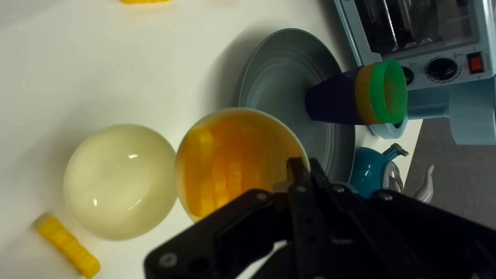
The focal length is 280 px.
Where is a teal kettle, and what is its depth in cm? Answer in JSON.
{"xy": [367, 171], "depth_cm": 44.2}
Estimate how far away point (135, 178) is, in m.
0.228
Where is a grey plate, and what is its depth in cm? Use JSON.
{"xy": [267, 85], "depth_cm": 35.6}
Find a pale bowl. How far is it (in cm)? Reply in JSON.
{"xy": [120, 181], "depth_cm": 22.0}
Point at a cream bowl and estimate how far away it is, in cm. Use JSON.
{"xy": [277, 151], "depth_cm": 17.0}
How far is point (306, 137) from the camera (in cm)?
40.8
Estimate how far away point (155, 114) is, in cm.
25.8
